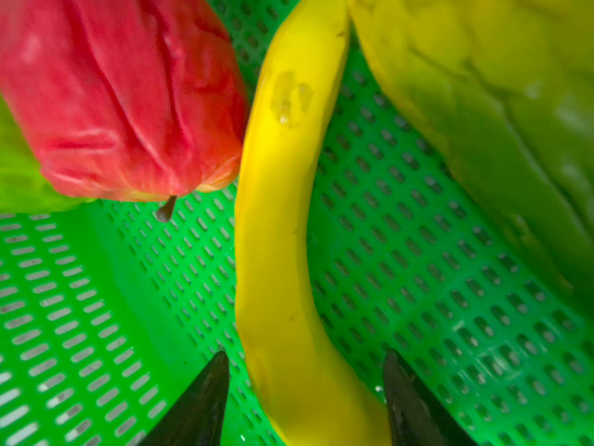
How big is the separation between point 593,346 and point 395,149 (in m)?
0.09

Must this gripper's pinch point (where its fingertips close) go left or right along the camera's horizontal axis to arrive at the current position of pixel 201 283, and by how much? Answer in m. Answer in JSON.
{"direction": "left", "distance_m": 0.051}

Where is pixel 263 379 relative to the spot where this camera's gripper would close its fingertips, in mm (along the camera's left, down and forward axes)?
(14, -1, -10)

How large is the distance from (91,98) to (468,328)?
13.3cm

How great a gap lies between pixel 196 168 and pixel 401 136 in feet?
0.24

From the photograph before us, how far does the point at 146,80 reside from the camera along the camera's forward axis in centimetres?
6.6

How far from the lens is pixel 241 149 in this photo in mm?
87

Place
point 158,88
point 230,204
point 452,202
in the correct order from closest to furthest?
1. point 158,88
2. point 452,202
3. point 230,204

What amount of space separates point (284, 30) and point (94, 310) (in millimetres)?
150

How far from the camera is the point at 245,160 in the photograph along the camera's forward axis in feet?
0.27

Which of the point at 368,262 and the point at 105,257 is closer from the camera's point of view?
the point at 368,262

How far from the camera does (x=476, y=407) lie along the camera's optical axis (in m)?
0.09

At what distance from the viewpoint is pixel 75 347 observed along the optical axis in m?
0.12

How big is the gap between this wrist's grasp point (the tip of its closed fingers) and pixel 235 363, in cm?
4.7

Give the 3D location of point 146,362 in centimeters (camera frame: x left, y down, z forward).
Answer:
(7.6, 6.6, 13.1)

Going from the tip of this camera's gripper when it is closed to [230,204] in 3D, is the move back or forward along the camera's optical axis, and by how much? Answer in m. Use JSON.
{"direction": "forward", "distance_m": 0.024}

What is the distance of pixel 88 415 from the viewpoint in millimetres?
109

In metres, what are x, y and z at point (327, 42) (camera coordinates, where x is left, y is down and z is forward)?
(-0.010, -0.053, 0.078)

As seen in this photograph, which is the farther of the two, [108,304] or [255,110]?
[108,304]

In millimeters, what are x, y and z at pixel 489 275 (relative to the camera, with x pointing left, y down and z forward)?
(-68, 17, 86)

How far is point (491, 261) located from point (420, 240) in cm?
2.4

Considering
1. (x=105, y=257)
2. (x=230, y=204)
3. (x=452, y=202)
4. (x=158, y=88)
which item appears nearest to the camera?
(x=158, y=88)

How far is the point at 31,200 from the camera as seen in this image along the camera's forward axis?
0.10 m

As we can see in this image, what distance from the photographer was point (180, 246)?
0.428 feet

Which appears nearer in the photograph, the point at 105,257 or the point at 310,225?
the point at 310,225

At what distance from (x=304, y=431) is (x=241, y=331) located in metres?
0.04

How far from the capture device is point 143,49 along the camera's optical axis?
0.06m
